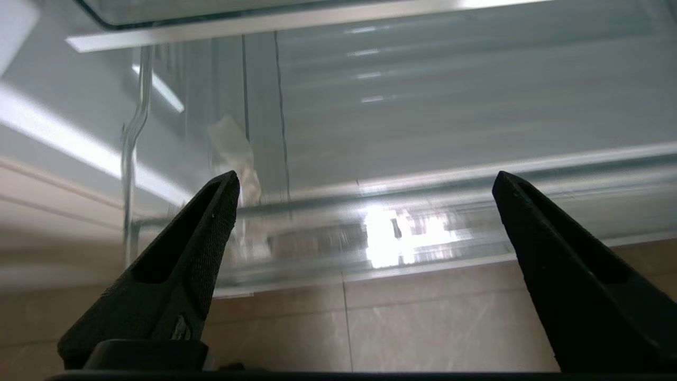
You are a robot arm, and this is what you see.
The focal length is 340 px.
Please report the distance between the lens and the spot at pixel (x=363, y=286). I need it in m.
1.027 meters
